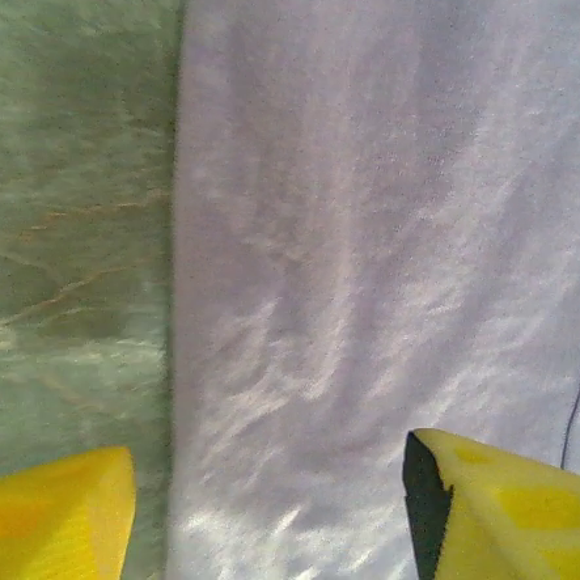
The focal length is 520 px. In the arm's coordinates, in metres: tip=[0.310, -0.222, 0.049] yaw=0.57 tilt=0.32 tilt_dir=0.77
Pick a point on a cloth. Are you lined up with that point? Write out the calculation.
Cloth: pixel (431, 210)
Spot straight below the gripper: (222, 355)
Error right in the picture: about 0.054 m
Error up in the picture: about 0.032 m
Picture right, in the arm's axes = (cos(yaw), sin(yaw)) = (cos(0.57), sin(0.57)) = (0.842, 0.540)
Picture up, in the arm's axes = (-sin(yaw), cos(yaw)) = (-0.540, 0.842)
Move = error right * picture right + error up * picture up = 0.054 * (0.842, 0.540) + 0.032 * (-0.540, 0.842) = (0.028, 0.056) m
Goal = tip + move = (0.310, -0.222) + (0.028, 0.056) = (0.338, -0.166) m
Distance to move = sqrt(0.028^2 + 0.056^2) = 0.063 m
Lined up (within 0.02 m)? 0.063 >= 0.02, so no
